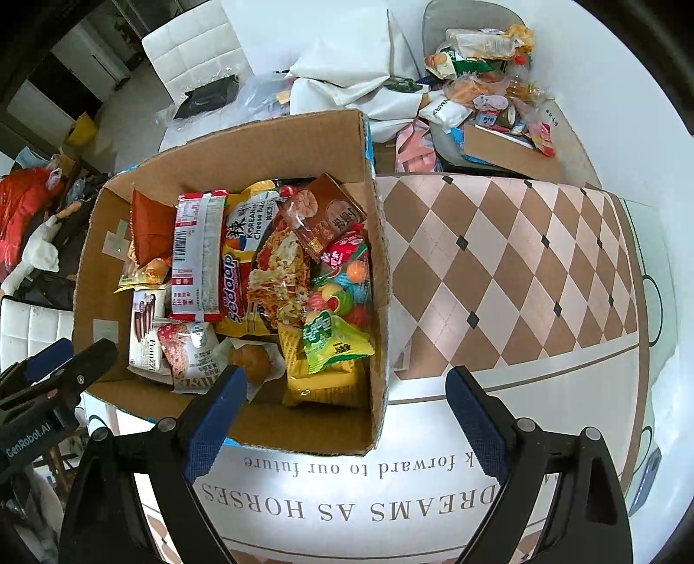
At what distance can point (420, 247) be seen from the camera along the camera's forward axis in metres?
0.270

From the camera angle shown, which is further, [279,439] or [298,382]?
[298,382]

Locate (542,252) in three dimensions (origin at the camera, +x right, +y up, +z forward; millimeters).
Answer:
(234, 48, 254)

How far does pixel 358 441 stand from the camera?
15.3 centimetres

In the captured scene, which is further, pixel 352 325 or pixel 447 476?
pixel 447 476

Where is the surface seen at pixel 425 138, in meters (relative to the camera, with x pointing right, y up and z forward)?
(0.241, 0.465, 0.686)

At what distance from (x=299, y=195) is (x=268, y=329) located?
4.92 inches

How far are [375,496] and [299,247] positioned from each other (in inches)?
10.56

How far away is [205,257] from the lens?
0.233 m

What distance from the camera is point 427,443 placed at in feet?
0.768

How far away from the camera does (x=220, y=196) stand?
0.241m

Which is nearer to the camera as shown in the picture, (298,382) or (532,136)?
(298,382)

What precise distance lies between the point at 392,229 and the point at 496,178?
0.158 m

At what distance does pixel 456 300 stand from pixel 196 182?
31.2 centimetres

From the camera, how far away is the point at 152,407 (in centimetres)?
18.0

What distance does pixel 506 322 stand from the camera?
0.811ft

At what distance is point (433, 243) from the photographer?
27.0 cm

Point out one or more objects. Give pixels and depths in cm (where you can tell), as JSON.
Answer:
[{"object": "Sedaap noodle pack", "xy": [247, 277], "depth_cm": 23.5}, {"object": "open cardboard box", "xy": [379, 277]}, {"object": "green candy bag", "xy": [334, 334], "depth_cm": 17.9}, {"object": "checkered cloth", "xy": [498, 269], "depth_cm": 25.8}]
